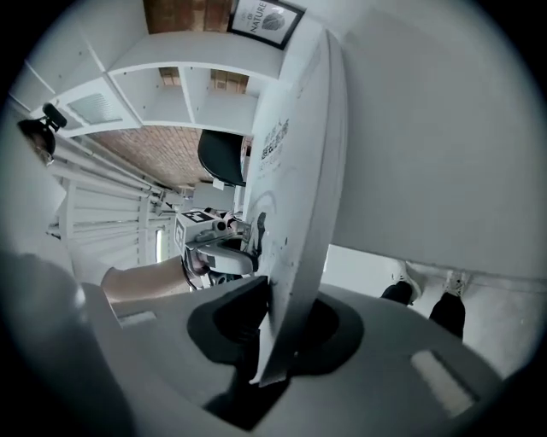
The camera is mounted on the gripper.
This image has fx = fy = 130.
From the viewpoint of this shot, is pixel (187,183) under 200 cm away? no
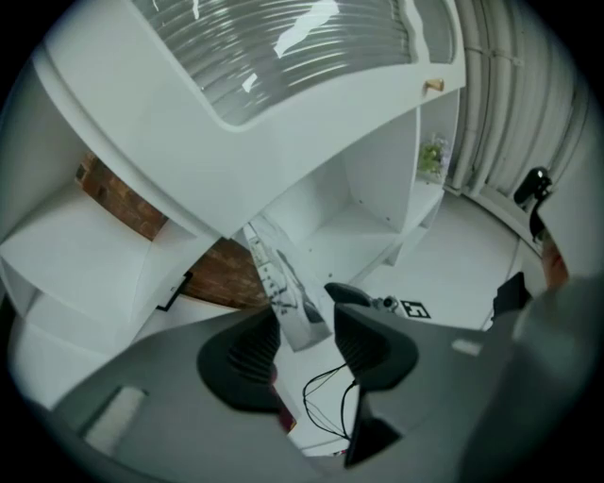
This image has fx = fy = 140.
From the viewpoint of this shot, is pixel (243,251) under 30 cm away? no
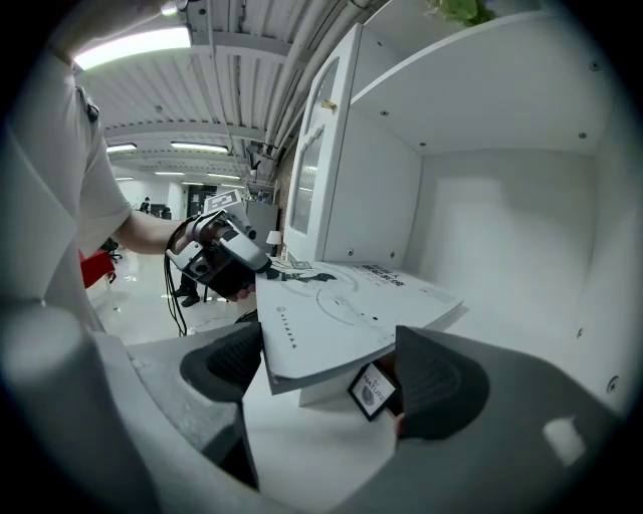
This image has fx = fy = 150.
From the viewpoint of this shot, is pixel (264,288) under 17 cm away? yes
